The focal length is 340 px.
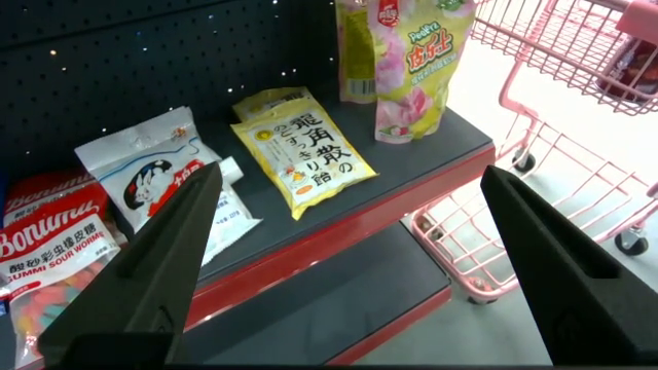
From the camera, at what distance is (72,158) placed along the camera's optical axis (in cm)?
48.0

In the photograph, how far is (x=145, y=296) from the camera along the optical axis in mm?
73

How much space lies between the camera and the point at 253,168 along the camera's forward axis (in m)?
0.465

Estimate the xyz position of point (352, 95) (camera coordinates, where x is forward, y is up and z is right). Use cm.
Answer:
(56.8, 16.3, 4.0)

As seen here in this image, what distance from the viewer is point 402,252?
32.86 inches

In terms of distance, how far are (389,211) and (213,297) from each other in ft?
0.808

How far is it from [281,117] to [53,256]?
32.2 centimetres

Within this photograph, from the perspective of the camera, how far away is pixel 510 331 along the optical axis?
2.707ft

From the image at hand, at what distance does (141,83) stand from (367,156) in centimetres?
33.4

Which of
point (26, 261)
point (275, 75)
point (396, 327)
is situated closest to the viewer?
point (26, 261)

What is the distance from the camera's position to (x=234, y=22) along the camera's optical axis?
479mm

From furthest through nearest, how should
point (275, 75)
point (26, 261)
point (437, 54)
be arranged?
point (275, 75)
point (437, 54)
point (26, 261)

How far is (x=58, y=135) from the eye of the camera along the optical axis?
453mm

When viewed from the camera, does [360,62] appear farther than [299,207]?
Yes

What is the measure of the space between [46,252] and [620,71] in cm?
67.2

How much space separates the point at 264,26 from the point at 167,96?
17.9 centimetres

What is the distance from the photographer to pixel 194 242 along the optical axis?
10.2 cm

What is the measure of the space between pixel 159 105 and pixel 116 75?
0.068 m

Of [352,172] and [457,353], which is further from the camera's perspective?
[457,353]

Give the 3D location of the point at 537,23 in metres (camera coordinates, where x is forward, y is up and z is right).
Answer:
(0.447, 0.226, 0.279)

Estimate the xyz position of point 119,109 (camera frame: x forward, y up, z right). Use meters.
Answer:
(0.474, 0.117, -0.295)

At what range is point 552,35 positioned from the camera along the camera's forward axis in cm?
44.7

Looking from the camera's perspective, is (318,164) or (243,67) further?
(243,67)
